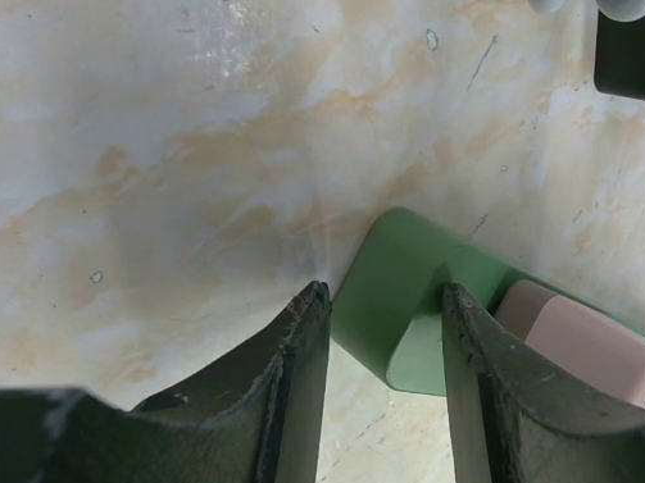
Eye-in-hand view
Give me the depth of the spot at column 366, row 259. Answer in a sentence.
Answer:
Measured from the camera, the spot at column 366, row 259 is 6.2in away.
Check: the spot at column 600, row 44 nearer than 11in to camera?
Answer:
yep
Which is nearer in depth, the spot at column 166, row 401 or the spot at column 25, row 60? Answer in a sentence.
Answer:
Between the spot at column 166, row 401 and the spot at column 25, row 60, the one more in the foreground is the spot at column 166, row 401.
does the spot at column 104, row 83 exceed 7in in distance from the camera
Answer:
nope
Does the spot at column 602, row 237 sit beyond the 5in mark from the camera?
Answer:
yep
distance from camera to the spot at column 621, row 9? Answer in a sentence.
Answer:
The distance between the lens and the spot at column 621, row 9 is 5.5in.
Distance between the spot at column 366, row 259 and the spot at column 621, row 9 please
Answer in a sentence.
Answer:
Taking depth into account, the spot at column 366, row 259 and the spot at column 621, row 9 are 3.9in apart.
